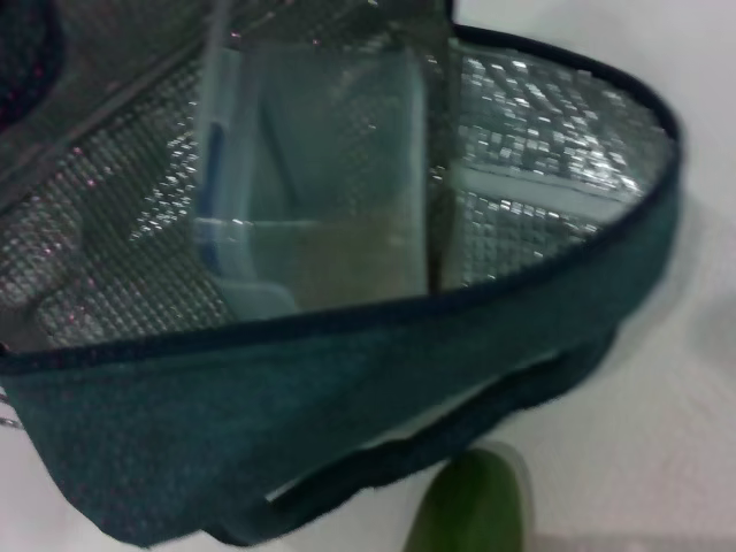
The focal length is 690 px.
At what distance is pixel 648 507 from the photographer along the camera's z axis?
0.905ft

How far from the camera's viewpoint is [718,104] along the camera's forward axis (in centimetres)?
30.0

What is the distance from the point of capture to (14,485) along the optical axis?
333 mm

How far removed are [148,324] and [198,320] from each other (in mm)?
22

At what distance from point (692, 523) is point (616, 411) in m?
0.05

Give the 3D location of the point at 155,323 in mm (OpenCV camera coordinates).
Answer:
(-95, 20, 302)

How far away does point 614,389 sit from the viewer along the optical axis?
0.29m

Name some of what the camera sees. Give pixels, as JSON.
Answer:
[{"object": "lunch box", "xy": [311, 196]}]

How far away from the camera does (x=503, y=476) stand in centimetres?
28.1

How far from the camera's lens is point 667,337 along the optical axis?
286 millimetres

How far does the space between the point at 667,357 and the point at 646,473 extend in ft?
0.15

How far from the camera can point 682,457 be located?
276 mm

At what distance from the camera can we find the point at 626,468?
0.918 ft

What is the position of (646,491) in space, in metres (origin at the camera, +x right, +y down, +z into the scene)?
(0.107, 0.084, 0.277)

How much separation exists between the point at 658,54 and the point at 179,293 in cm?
23.6
